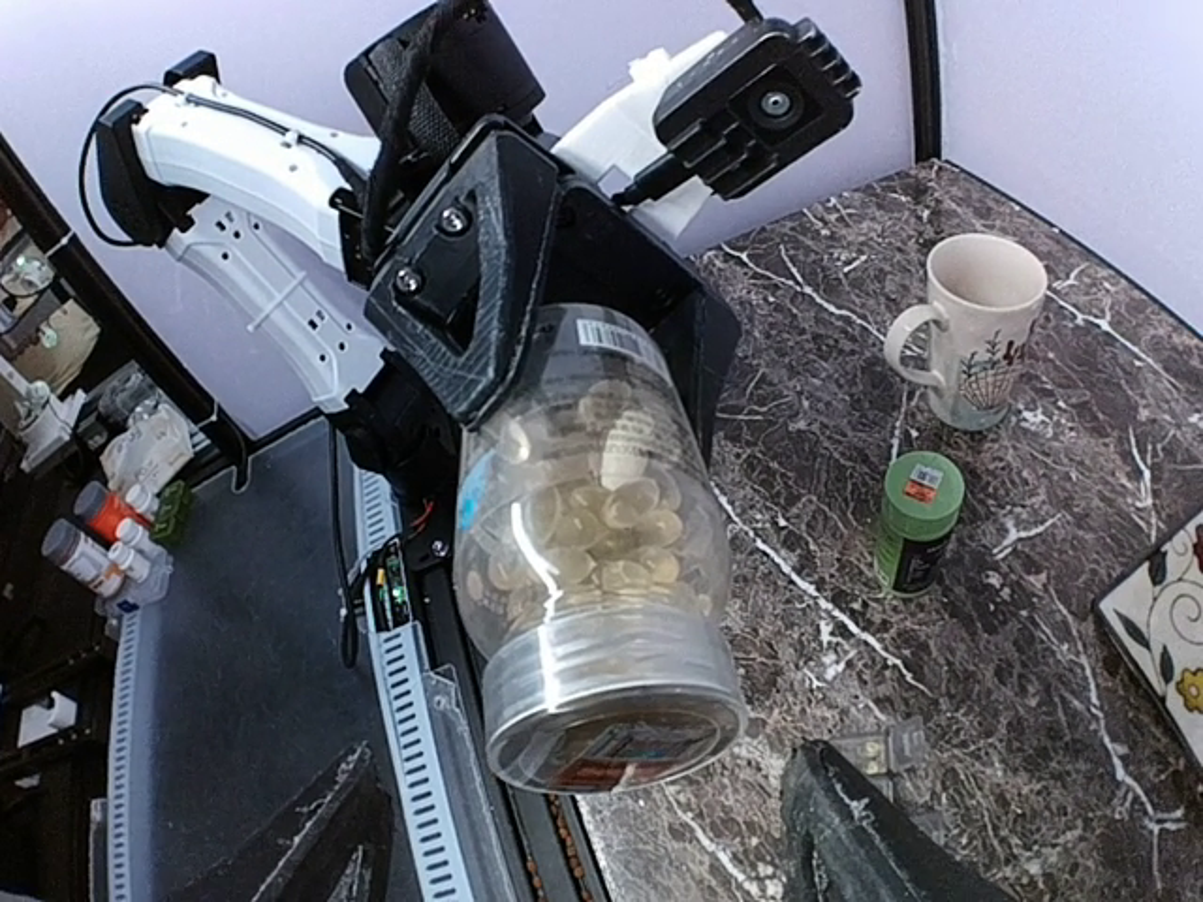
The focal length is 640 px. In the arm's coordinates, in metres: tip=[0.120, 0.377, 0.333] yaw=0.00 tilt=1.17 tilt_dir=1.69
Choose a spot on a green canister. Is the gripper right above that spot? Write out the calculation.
Green canister: at (925, 483)
Where the gripper would land: (585, 778)
Gap right in the picture ≈ 0.144 m
Gap up in the picture ≈ 0.186 m
Picture right, in the arm's axes = (cos(yaw), sin(yaw)) = (cos(0.00), sin(0.00)) = (1.000, 0.000)
Picture up, in the arm's axes = (-sin(yaw), cos(yaw)) = (0.000, 1.000)
Move = gap right * picture right + gap up * picture up = 0.144 * (1.000, 0.000) + 0.186 * (0.000, 1.000) = (0.144, 0.186) m
New position = tip + move = (0.120, 0.377) + (0.144, 0.186) = (0.264, 0.563) m
Length of the move = sqrt(0.144^2 + 0.186^2) = 0.235 m
Lined up (within 0.02 m)? 0.235 >= 0.02, so no
